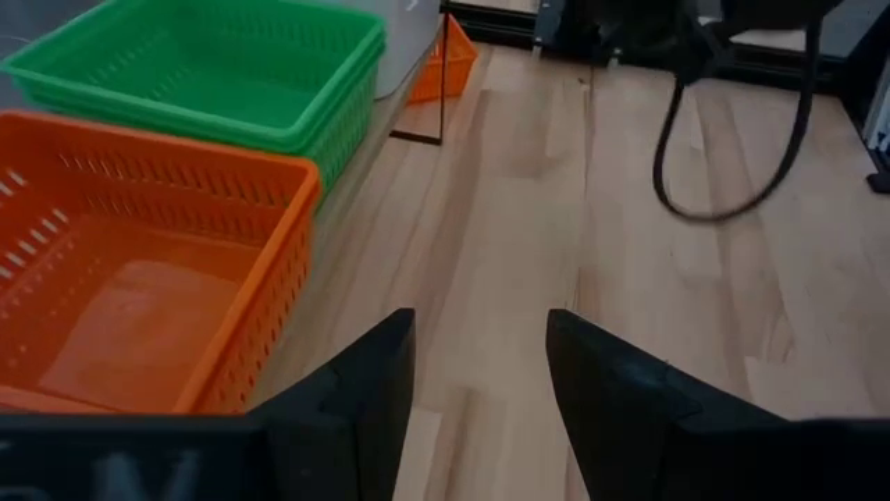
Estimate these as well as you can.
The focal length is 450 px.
Input: For alignment with the orange basket @ 156,228, would you move the gripper left or right?
Output: left
Input: For alignment with the green basket @ 237,71, would you move the gripper left or right?
Output: left
Input: How far ahead, along the approach direction, is the green basket @ 237,71 from the gripper fingers?
Output: 23.3 centimeters
